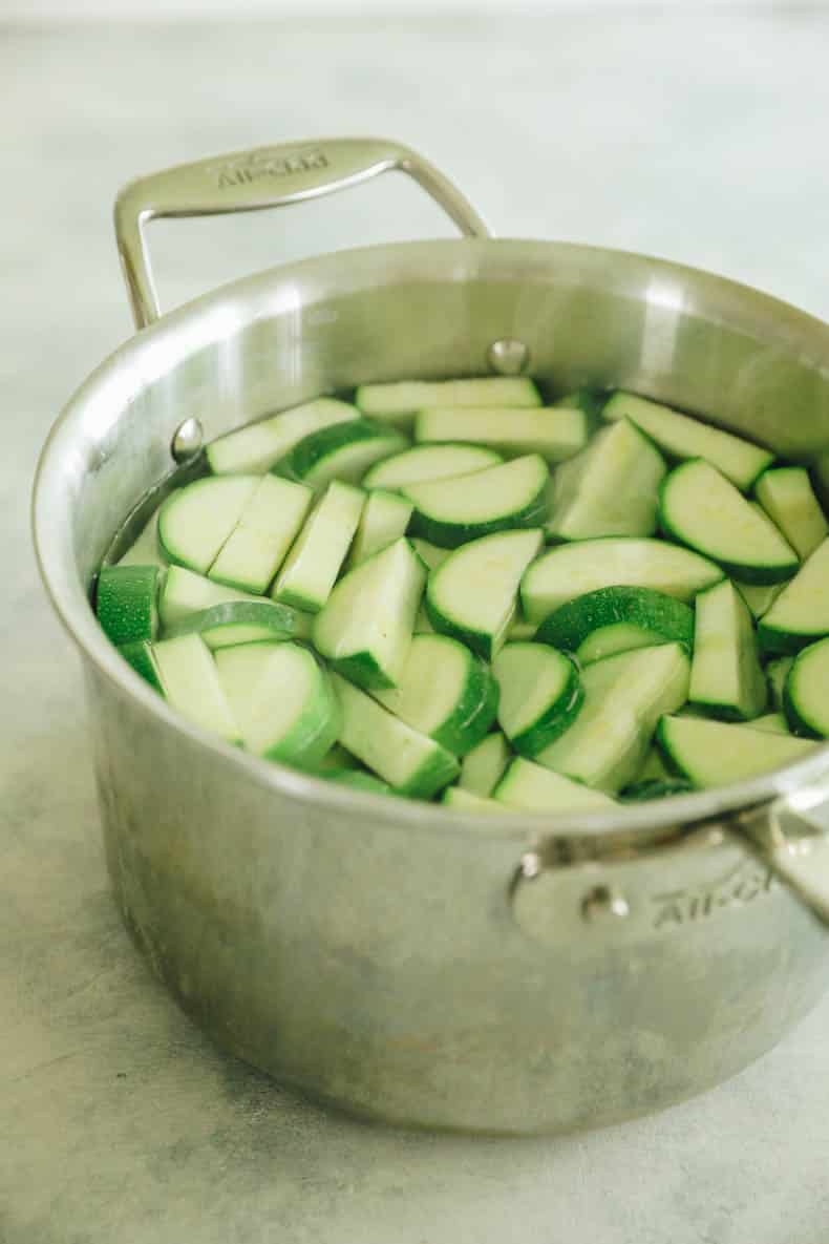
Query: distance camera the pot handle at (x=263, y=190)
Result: 693 millimeters
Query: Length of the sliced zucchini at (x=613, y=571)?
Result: 59 millimeters
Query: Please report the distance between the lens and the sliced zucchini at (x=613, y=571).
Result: 678 millimeters
